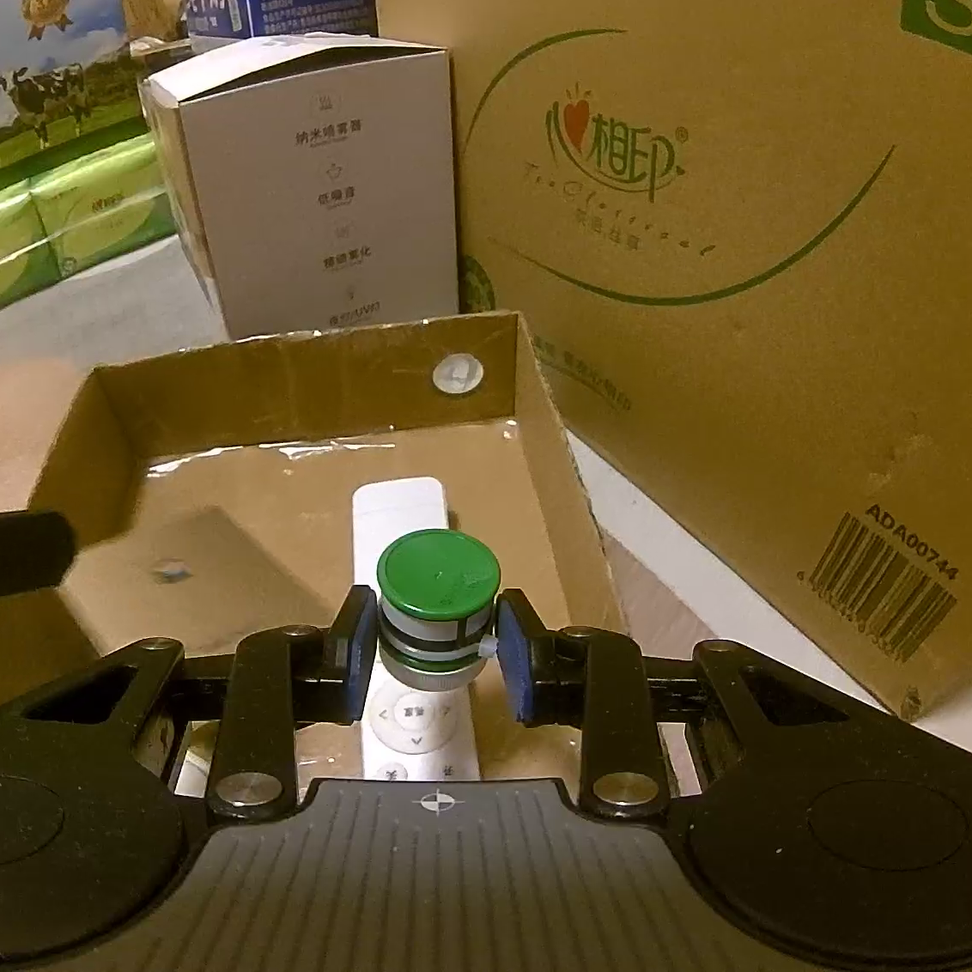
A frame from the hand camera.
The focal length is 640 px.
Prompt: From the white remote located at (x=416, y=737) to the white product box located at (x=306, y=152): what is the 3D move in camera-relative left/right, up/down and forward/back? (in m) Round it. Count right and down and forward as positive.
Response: (-0.05, -0.23, 0.07)

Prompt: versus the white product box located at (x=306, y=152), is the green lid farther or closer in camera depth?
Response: closer

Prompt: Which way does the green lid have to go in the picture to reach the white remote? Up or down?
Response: down

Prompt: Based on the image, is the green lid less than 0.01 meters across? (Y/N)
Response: N

